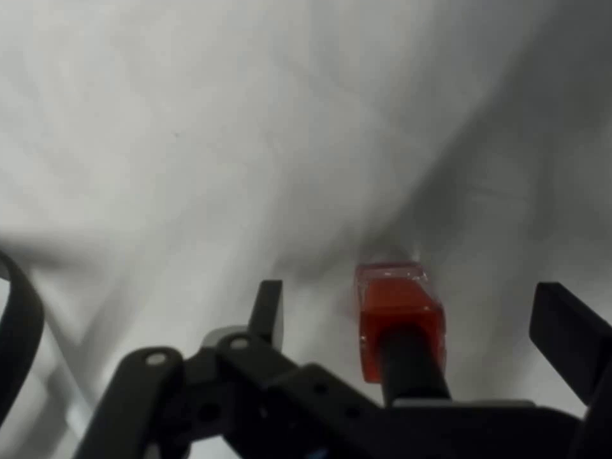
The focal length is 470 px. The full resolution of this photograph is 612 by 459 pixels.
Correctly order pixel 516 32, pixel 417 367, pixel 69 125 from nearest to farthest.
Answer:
pixel 417 367 → pixel 516 32 → pixel 69 125

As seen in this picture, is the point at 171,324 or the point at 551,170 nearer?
the point at 551,170

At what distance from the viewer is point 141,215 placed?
0.188 meters

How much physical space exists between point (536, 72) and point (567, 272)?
0.077 metres

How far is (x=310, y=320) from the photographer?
19.3 cm

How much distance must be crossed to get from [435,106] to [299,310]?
0.096m

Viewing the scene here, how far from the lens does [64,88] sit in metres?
0.178

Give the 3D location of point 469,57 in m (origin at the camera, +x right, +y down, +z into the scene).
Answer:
(0.058, -0.061, 0.165)

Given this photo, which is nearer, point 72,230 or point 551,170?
point 551,170

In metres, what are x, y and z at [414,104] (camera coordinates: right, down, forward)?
(0.040, -0.046, 0.170)

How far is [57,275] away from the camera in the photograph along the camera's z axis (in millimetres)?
197

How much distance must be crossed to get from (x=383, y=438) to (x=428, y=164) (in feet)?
0.395

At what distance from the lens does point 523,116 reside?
16.8 centimetres

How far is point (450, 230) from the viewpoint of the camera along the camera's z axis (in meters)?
0.180

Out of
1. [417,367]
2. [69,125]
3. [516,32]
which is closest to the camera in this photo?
[417,367]

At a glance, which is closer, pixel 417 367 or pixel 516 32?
pixel 417 367

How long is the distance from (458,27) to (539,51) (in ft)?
0.098

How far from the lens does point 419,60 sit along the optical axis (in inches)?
6.54

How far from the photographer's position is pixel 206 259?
0.191 metres

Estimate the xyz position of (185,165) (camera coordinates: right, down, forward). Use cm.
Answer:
(-4.6, -2.5, 18.2)

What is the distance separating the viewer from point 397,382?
12.0 cm

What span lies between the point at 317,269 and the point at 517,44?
110mm
